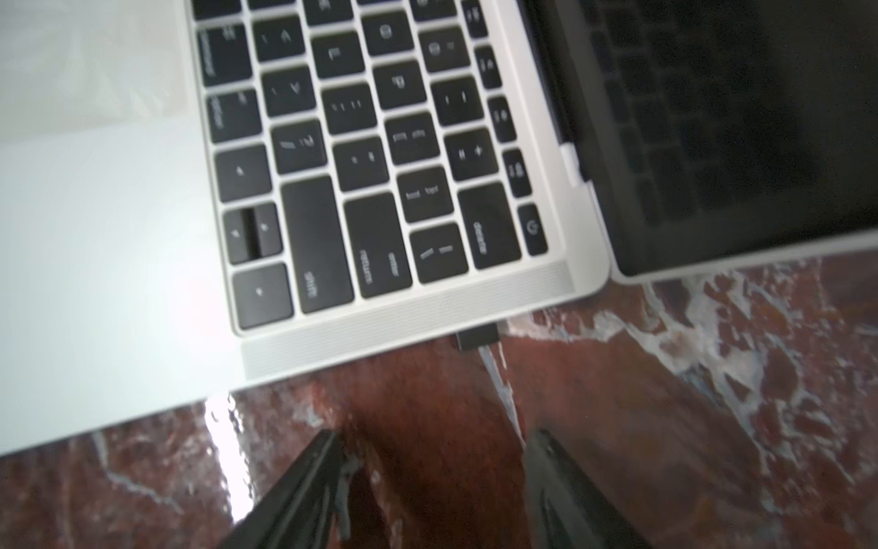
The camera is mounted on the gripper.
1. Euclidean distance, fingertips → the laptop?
It's 3 inches.
